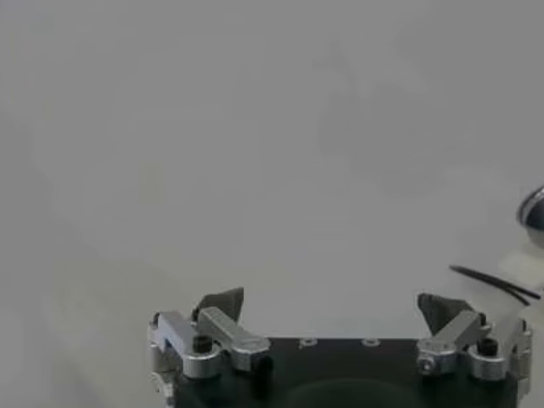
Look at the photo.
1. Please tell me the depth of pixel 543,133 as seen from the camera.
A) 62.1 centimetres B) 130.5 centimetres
A) 62.1 centimetres
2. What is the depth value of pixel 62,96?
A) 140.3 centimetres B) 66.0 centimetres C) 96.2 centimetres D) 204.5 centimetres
B) 66.0 centimetres
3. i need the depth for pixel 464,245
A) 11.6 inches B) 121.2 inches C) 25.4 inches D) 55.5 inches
C) 25.4 inches
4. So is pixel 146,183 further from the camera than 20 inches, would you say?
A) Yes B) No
A) Yes
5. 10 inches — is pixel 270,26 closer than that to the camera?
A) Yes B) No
B) No
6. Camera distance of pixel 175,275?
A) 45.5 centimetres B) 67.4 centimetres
B) 67.4 centimetres
